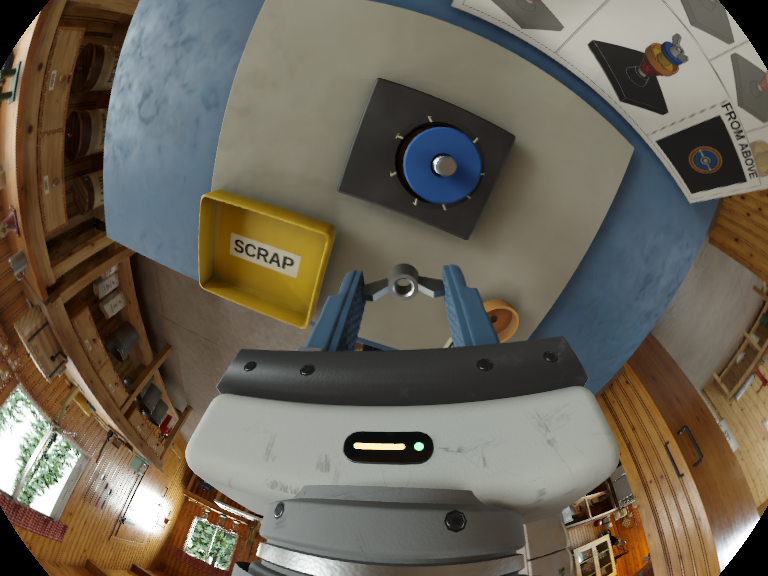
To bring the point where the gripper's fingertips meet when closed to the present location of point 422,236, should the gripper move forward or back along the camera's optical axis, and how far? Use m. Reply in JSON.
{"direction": "forward", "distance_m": 0.094}

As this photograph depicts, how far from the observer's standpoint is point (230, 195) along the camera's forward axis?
232mm

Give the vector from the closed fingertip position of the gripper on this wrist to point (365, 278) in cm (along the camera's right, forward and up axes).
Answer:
(-3.2, 12.2, 0.6)

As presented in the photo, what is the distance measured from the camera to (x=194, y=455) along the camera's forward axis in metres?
0.046

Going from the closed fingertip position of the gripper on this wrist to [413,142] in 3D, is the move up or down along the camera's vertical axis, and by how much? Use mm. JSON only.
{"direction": "up", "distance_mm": 67}

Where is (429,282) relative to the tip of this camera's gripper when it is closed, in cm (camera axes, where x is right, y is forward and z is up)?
(1.5, -0.9, -0.1)

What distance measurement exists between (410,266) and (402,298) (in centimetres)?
2.0

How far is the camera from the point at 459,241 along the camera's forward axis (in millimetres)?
257

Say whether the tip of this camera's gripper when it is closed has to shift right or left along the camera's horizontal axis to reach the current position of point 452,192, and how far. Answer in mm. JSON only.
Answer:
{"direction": "right", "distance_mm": 23}

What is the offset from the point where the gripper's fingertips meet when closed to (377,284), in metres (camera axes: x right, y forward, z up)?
(-0.016, -0.004, -0.002)

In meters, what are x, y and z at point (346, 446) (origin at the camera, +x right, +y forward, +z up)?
(-0.008, 0.049, -0.034)

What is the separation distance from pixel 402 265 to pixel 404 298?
20 millimetres

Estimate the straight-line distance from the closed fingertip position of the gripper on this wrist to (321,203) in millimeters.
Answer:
137

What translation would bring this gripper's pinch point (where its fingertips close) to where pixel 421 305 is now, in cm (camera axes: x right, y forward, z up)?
(3.0, 13.4, -2.3)

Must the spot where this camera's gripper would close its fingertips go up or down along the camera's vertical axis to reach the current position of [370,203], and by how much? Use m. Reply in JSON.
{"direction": "up", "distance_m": 0.077}

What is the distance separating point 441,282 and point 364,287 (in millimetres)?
46

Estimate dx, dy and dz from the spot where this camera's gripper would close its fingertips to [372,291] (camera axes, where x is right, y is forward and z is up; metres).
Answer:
(-0.019, -0.011, -0.006)

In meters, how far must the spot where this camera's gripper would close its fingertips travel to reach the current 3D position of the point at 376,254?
0.113

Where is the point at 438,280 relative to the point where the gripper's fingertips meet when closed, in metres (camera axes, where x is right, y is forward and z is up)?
(0.020, -0.008, 0.001)

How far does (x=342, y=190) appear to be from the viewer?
223 mm
